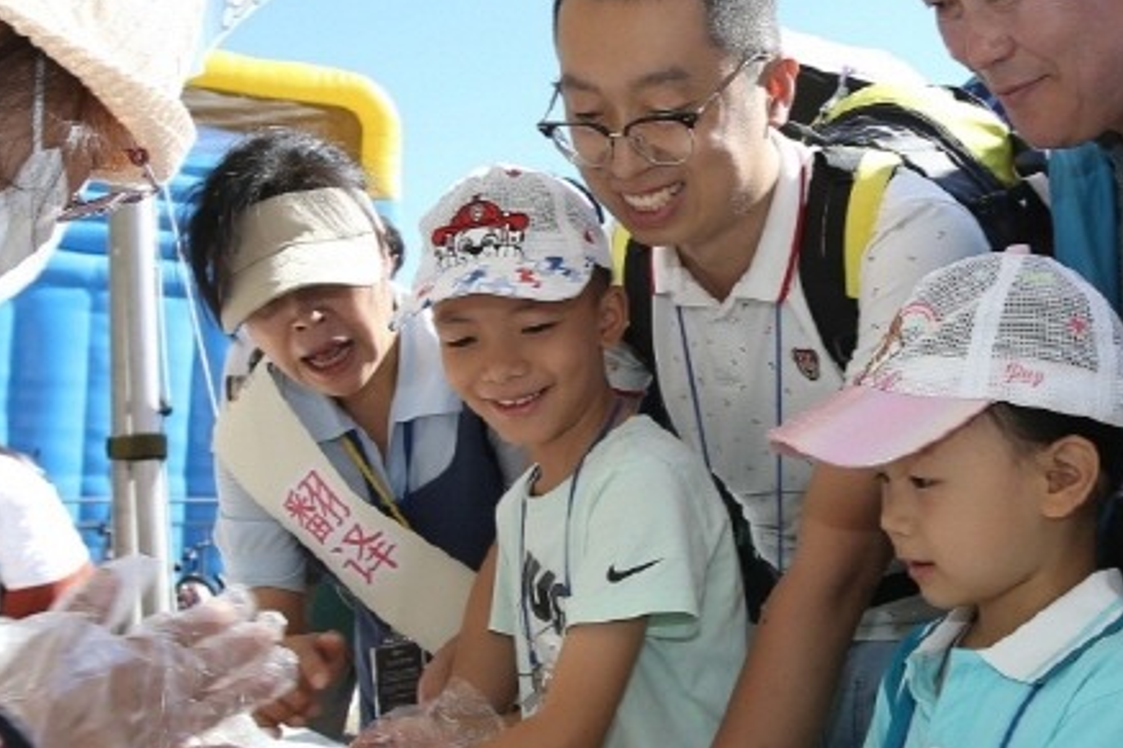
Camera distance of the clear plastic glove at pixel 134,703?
1.27 meters.
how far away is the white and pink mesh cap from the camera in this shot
1.48 meters.
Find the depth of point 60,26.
1.22 meters.
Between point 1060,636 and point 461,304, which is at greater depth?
Point 461,304.
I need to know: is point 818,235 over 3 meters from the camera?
No.
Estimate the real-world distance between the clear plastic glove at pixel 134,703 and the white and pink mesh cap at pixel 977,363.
0.57 meters.
